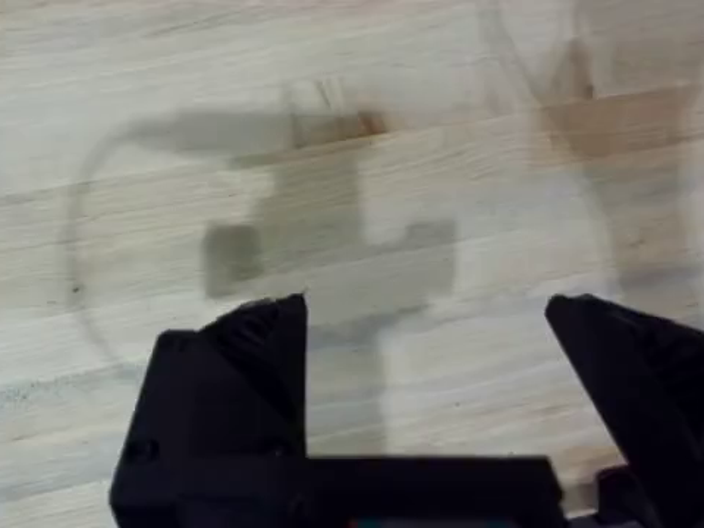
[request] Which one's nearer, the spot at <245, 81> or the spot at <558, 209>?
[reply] The nearer one is the spot at <245, 81>.
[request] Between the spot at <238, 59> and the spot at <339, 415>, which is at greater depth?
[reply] Farther: the spot at <339, 415>
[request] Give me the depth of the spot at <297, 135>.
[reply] It's about 0.396 metres away.
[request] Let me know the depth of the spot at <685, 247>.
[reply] 0.472 metres, roughly.
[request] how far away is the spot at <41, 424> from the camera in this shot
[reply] 0.393 metres or so.
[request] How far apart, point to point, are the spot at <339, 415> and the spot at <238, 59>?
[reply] About 0.287 metres.
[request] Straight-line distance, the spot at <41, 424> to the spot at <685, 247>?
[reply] My estimate is 0.541 metres.
